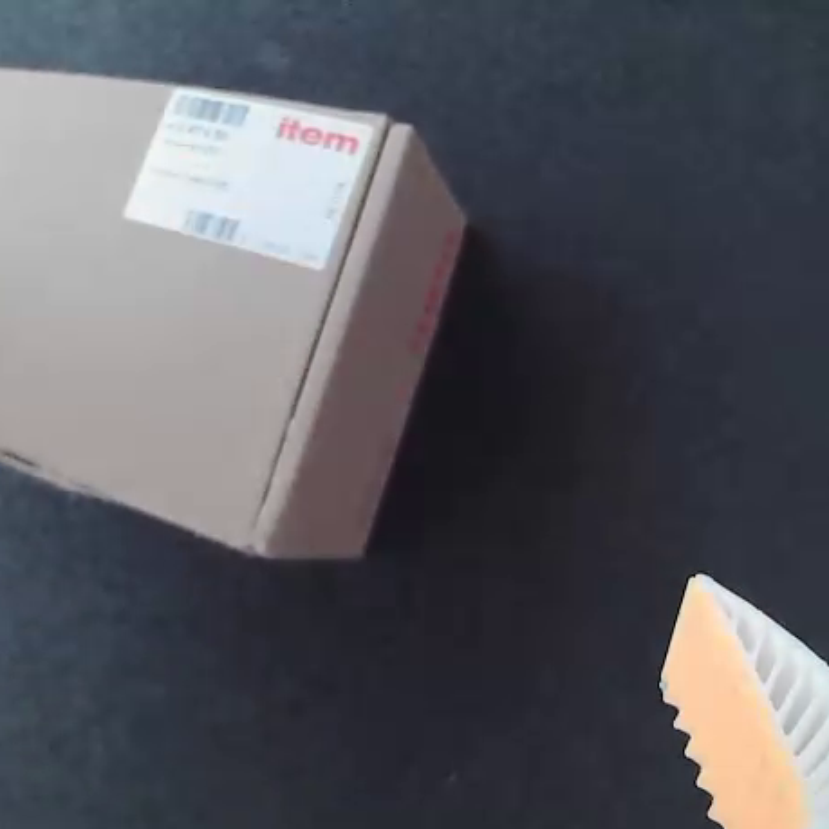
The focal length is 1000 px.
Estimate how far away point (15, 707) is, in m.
0.389
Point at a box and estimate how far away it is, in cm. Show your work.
Location: (165, 297)
Opposite edges: (96, 496), (225, 94)
Span in pixels = sqrt((225 - 96)**2 + (496 - 94)**2) = 422 px
True span ~ 12.5 cm
Depth = focal length * true span / span in pixels = 1000 * 12.5 / 422 = 29.6 cm
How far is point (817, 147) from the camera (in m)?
0.302
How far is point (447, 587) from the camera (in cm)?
33.4
